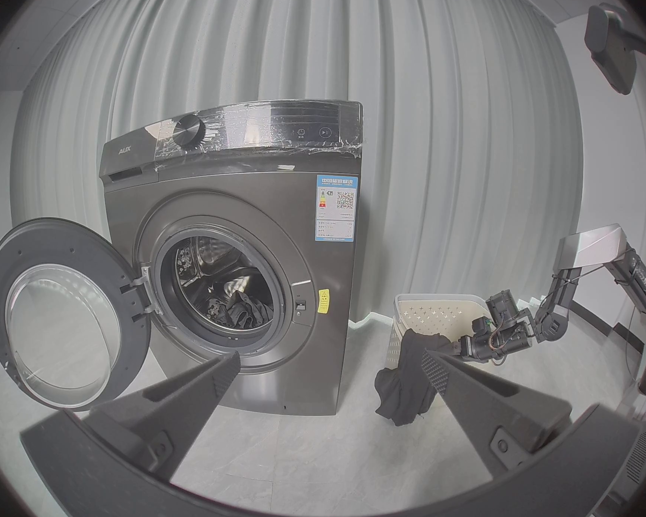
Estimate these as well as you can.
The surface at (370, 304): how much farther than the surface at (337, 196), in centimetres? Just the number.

76

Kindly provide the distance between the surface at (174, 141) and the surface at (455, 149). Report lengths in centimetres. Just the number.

107

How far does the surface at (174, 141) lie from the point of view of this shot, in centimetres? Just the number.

27

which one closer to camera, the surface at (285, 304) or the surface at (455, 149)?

surface at (285, 304)

